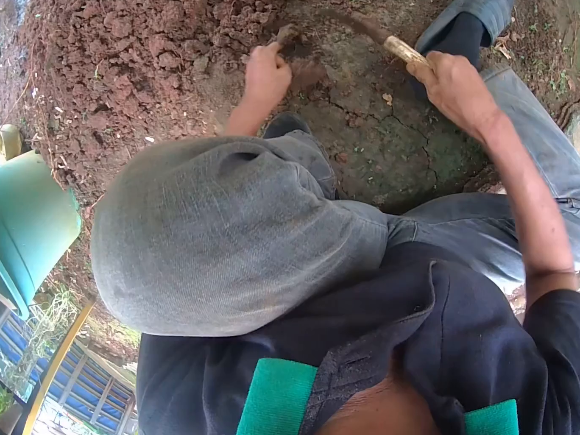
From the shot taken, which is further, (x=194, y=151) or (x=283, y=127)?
(x=283, y=127)

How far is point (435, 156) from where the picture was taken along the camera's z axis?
17.40 inches

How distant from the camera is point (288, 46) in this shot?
0.40m

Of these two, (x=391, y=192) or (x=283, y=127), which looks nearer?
(x=283, y=127)

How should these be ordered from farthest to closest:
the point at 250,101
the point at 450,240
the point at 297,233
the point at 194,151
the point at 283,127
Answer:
the point at 283,127
the point at 250,101
the point at 450,240
the point at 297,233
the point at 194,151

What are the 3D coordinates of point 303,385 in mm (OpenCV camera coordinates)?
(8, 94, 123)

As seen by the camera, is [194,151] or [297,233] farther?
[297,233]

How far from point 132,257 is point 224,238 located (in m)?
0.04

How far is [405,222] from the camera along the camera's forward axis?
355 millimetres

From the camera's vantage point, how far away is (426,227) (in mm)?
336

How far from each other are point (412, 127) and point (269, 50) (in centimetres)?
28.0

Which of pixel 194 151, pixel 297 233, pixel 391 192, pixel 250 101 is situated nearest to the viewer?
pixel 194 151

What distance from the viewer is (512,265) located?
0.901ft

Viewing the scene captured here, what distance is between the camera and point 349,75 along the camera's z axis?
0.39 metres

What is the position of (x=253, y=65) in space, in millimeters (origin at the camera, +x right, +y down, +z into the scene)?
(-54, -227, 338)

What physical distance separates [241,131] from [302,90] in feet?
0.53

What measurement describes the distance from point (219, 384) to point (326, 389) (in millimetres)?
75

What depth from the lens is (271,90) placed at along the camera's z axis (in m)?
0.34

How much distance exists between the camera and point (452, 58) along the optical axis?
206 mm

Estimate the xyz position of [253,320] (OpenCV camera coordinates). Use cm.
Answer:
(-2.4, 6.6, 15.7)

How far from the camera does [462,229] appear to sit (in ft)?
1.04

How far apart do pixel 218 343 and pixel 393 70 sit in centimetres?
46.2

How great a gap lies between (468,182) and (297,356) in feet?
1.68
